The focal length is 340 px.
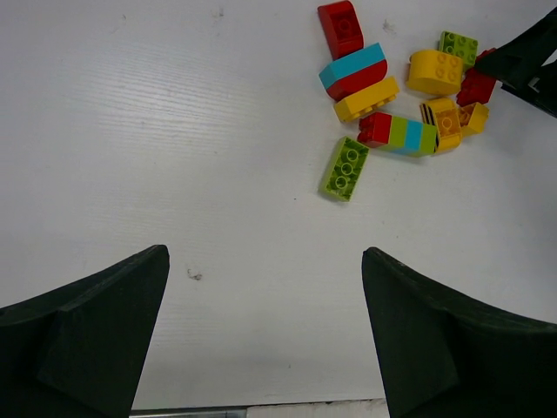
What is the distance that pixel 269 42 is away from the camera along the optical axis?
0.361 metres

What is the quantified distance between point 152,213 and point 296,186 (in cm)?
15.1

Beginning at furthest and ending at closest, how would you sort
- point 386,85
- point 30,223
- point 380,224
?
point 380,224
point 386,85
point 30,223

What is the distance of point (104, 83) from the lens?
1.067 feet

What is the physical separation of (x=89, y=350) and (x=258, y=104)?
0.313 meters

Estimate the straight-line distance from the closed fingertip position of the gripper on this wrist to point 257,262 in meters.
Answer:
0.215

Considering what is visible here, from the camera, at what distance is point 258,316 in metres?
0.363

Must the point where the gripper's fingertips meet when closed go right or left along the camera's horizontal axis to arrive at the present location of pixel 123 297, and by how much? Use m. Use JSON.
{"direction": "left", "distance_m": 0.042}

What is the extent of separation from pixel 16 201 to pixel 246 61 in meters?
0.261

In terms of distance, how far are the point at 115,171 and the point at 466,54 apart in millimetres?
410

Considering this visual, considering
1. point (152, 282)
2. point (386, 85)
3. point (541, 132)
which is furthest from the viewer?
point (541, 132)

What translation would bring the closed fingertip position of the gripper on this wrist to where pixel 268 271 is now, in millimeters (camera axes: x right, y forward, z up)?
(-2, 215, -44)

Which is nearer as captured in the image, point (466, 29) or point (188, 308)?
point (188, 308)

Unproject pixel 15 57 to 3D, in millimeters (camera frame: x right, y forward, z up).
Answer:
(-238, 309, 144)

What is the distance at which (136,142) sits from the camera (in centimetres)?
33.3

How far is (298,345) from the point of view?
373 mm

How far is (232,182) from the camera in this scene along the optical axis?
35.4 centimetres

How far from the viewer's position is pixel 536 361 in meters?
0.051

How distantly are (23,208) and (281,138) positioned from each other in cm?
25.7

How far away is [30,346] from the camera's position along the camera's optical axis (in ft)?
0.219

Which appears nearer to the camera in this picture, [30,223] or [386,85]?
[30,223]

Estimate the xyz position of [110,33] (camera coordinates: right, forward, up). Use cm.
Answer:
(-15.9, 32.6, 17.5)

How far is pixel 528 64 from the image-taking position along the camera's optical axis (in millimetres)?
318

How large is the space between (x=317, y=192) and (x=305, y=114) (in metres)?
0.085

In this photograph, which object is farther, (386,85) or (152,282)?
(386,85)

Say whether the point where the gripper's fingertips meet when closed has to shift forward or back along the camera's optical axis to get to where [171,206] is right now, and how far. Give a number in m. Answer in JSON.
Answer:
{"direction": "forward", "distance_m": 0.192}

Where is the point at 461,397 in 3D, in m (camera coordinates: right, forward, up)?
(0.039, 0.070, -0.038)
